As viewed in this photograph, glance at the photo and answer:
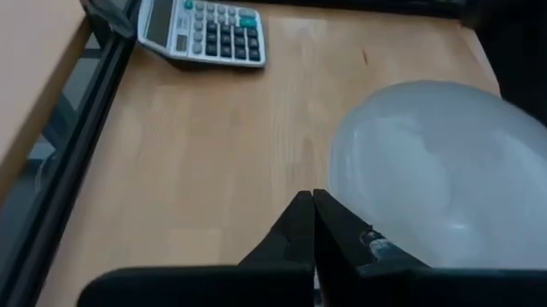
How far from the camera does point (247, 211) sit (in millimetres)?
268

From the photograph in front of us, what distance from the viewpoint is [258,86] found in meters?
0.354

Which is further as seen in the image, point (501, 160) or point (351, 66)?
point (351, 66)

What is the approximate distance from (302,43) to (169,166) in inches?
9.55

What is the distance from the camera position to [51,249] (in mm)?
231

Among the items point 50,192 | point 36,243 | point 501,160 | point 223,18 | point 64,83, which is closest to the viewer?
point 501,160

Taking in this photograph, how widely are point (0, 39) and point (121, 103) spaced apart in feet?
0.569

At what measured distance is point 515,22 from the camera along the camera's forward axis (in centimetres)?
13.1

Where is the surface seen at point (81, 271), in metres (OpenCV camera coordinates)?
(-0.143, 0.088, 0.230)

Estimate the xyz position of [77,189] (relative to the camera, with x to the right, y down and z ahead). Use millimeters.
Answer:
(-166, 30, 261)

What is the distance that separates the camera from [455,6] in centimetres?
46.3

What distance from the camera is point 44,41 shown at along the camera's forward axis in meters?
0.361

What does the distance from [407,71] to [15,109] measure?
0.446 meters

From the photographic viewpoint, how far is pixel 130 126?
12.09 inches

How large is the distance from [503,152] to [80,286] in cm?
27.5

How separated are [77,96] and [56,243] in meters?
0.148

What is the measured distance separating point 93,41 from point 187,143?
0.204m

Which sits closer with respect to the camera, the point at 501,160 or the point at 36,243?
the point at 501,160

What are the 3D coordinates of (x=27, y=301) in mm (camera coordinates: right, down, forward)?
(-166, 100, 210)

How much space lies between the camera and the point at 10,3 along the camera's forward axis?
39.4 cm

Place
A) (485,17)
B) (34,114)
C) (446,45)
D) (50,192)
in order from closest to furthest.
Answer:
(485,17), (50,192), (34,114), (446,45)

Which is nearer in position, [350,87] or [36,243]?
[36,243]

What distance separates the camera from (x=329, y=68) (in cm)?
38.4
